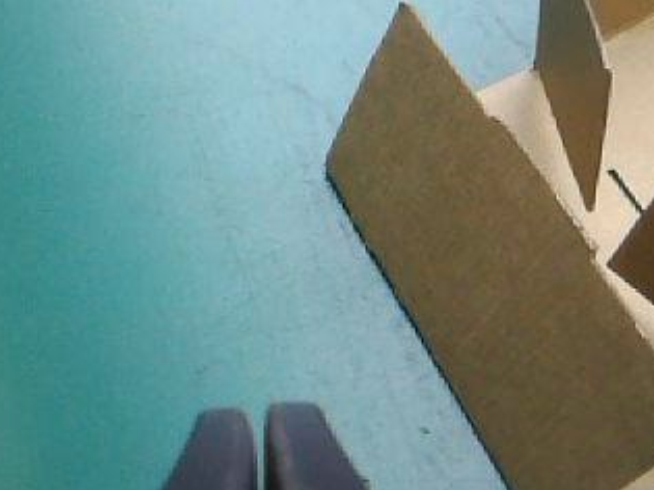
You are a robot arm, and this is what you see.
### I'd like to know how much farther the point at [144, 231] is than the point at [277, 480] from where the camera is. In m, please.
0.343 meters.

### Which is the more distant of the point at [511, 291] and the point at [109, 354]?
The point at [109, 354].

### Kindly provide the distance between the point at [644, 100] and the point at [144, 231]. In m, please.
0.223 meters.

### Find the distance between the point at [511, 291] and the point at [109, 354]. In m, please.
0.166 meters.

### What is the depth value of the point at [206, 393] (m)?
0.407 meters.

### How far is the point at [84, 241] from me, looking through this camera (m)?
0.440 meters.

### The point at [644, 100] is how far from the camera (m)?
0.454 meters.

